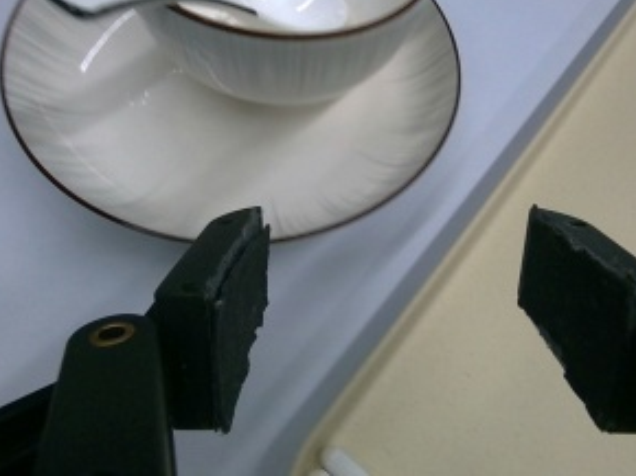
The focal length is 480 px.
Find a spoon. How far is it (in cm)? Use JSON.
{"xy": [290, 1], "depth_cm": 22.9}
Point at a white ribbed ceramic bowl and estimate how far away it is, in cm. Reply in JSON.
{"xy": [273, 64], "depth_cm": 15.1}
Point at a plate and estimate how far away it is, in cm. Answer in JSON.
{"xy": [163, 152], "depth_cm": 19.5}
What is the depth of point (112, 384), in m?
0.057
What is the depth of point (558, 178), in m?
0.225
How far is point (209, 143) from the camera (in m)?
0.201
